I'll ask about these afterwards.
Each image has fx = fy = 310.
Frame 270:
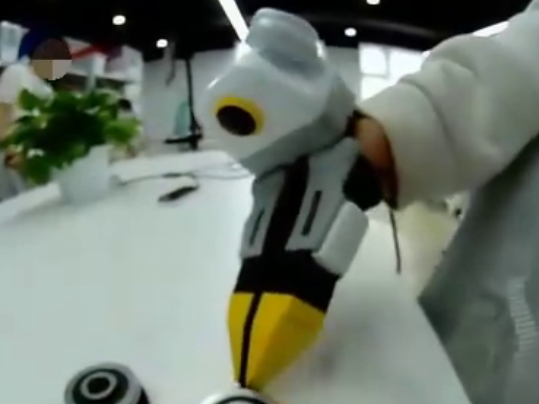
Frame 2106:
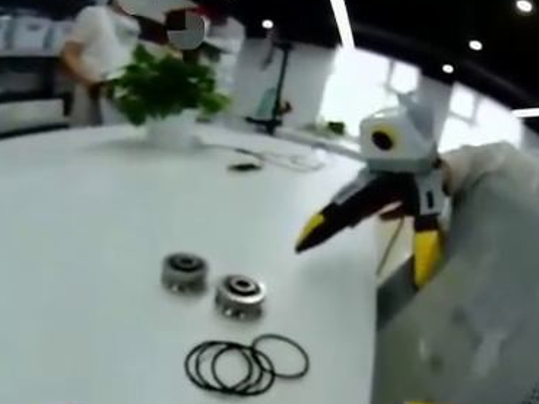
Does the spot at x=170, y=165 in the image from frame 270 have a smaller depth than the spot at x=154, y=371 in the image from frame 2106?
No
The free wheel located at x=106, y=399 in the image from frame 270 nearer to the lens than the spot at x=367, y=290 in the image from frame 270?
Yes
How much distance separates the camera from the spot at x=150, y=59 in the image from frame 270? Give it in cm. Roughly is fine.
~434 centimetres
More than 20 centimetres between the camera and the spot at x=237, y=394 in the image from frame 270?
No
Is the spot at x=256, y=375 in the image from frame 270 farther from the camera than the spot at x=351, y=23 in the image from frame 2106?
No
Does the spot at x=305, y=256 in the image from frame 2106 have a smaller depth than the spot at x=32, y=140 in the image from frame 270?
Yes
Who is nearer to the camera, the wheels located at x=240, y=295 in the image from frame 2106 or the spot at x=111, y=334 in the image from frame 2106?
The spot at x=111, y=334 in the image from frame 2106
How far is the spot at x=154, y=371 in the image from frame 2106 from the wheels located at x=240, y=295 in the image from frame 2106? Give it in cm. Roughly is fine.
~9 centimetres
